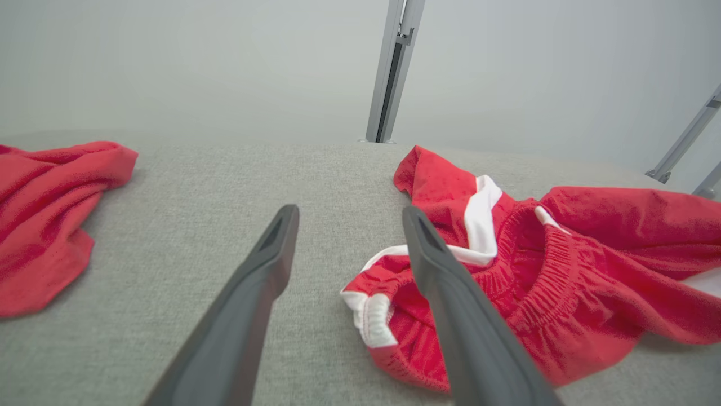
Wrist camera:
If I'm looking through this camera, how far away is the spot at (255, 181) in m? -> About 0.273 m.
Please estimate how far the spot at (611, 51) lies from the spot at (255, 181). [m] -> About 0.938 m.
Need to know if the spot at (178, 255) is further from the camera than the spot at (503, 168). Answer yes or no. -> No.
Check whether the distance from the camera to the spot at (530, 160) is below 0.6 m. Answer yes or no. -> Yes.
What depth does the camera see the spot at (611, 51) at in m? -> About 0.690 m.
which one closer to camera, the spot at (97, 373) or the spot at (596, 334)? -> The spot at (97, 373).
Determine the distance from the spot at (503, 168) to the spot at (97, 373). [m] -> About 0.431 m.
